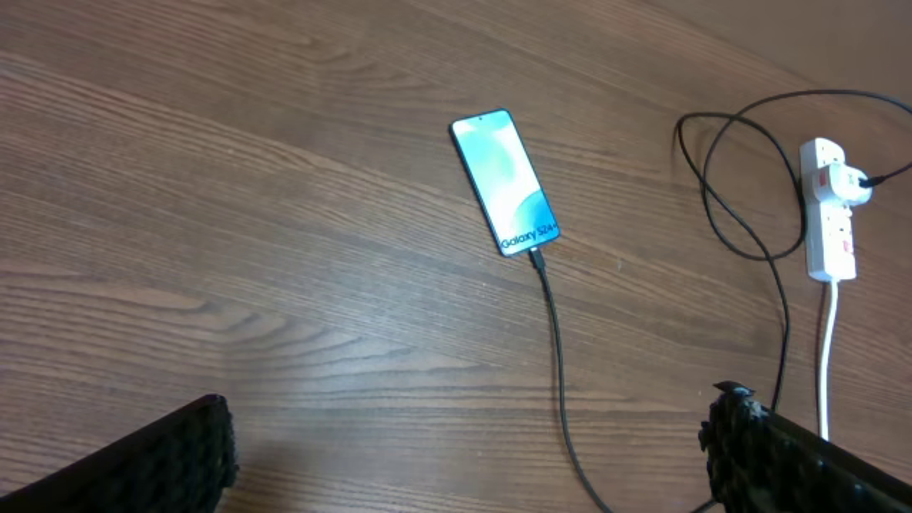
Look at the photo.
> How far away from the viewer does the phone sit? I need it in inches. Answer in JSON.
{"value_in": 19.8}
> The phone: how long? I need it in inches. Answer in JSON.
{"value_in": 6.1}
